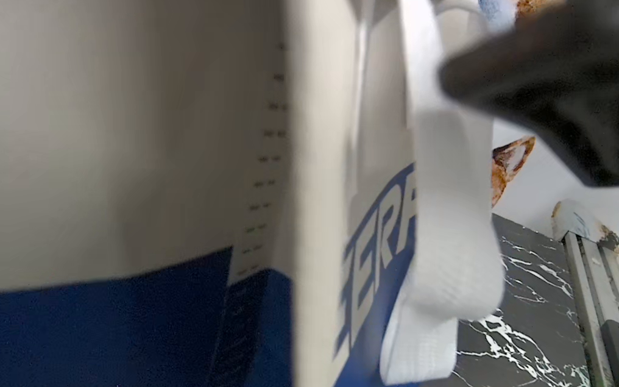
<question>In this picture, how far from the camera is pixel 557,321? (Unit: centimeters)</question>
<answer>41cm.</answer>
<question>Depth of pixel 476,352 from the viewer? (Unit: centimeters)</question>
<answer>35cm.</answer>
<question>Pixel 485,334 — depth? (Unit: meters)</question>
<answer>0.37m.</answer>
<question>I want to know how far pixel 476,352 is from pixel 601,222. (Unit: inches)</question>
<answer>15in.</answer>
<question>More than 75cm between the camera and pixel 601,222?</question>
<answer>No.</answer>
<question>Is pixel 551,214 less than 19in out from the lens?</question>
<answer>No.</answer>
